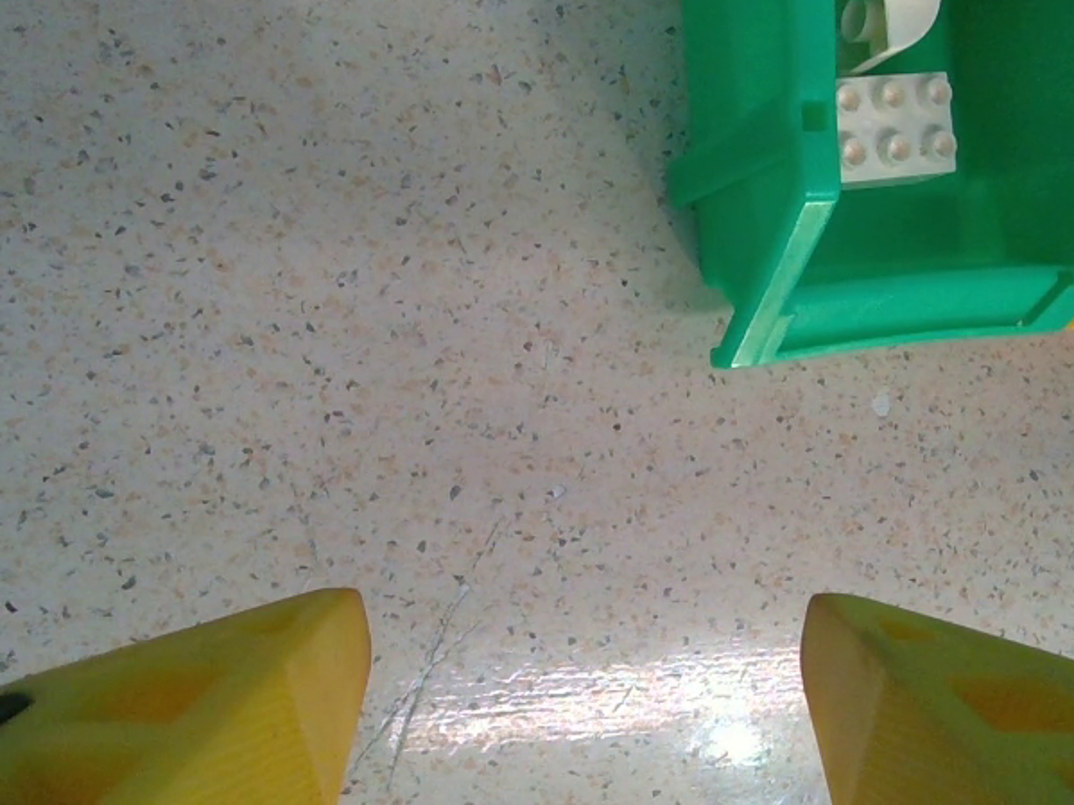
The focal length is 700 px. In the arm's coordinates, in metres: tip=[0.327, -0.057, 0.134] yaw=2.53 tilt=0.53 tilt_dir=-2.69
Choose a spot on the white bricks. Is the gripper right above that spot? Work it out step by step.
White bricks: at (897, 124)
Where the gripper would land: (476, 481)
Gap right in the image ≈ 0.127 m
Gap up in the image ≈ 0.110 m
Image right, in the arm's axes = (cos(yaw), sin(yaw)) = (cos(2.53), sin(2.53)) = (-0.819, 0.574)
Image up, in the arm's axes = (-sin(yaw), cos(yaw)) = (-0.574, -0.819)
Move = gap right * image right + gap up * image up = 0.127 * (-0.819, 0.574) + 0.110 * (-0.574, -0.819) = (-0.167, -0.017) m
Goal = tip + move = (0.327, -0.057) + (-0.167, -0.017) = (0.160, -0.074) m
Distance to move = sqrt((-0.167)^2 + (-0.017)^2) = 0.168 m
Lined up (within 0.02 m)? 0.168 >= 0.02, so no
